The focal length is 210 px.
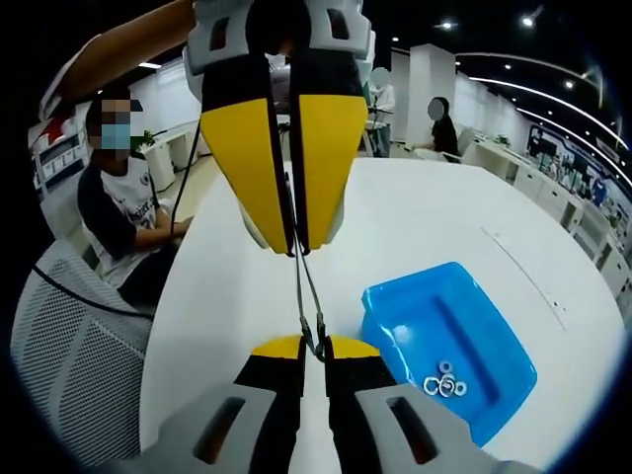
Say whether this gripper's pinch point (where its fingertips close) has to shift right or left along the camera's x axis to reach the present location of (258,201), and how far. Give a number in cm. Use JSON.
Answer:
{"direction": "left", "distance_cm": 2.0}

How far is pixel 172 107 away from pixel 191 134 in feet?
2.92

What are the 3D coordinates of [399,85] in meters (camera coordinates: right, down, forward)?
(1.735, -3.328, 3.283)

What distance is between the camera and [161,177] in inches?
96.36

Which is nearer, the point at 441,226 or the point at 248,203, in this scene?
the point at 248,203

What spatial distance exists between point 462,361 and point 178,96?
507.4 cm

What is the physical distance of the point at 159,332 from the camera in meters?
0.17

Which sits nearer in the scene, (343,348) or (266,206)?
(266,206)

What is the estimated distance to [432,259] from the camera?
0.888 ft

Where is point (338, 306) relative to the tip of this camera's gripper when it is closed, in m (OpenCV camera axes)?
(0.018, 0.008, 0.091)

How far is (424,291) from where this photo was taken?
196 millimetres

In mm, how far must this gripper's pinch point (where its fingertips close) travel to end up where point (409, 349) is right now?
103

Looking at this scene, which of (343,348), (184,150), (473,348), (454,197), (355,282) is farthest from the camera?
(184,150)

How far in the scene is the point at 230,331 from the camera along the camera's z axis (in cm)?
18.8

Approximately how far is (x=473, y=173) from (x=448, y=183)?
12.13 inches

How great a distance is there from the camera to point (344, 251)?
28.9cm

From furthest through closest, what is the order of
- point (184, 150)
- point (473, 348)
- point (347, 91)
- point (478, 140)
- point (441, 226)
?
point (184, 150) → point (478, 140) → point (441, 226) → point (473, 348) → point (347, 91)

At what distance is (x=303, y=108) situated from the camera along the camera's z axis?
50mm

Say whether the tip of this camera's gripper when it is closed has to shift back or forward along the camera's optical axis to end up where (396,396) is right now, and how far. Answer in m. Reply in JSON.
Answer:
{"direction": "back", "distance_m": 0.075}

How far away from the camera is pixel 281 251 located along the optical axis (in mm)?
61

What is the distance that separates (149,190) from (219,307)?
71.0 cm

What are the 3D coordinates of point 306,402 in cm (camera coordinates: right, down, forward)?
(-0.9, 13.3, 13.5)

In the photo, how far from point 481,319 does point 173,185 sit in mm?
3737

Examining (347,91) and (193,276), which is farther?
(193,276)

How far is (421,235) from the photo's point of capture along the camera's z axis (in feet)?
1.04

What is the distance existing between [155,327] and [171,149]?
4.22 metres

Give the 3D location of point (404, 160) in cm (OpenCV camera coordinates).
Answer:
(31.4, -29.5, 67.5)
